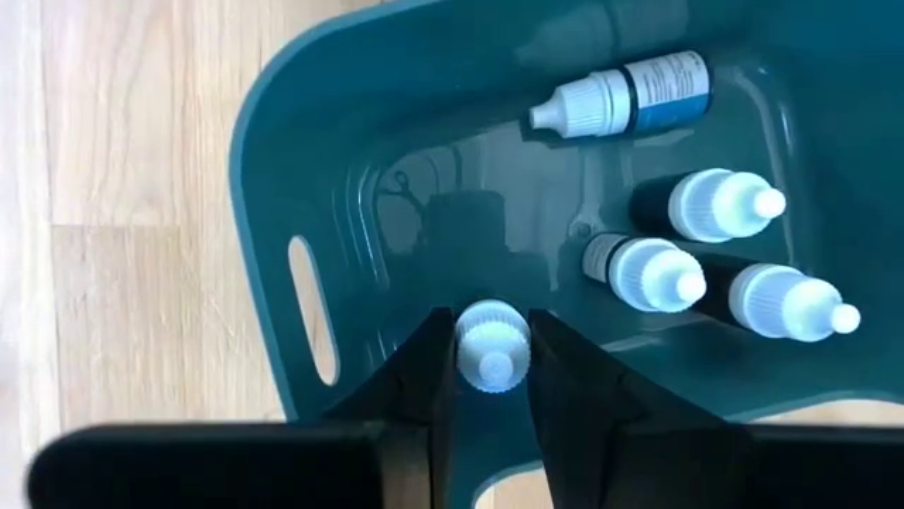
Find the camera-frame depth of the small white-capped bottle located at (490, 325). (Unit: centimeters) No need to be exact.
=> 9
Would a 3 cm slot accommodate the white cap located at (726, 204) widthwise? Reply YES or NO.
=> YES
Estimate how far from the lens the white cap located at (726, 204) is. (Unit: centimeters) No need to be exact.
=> 10
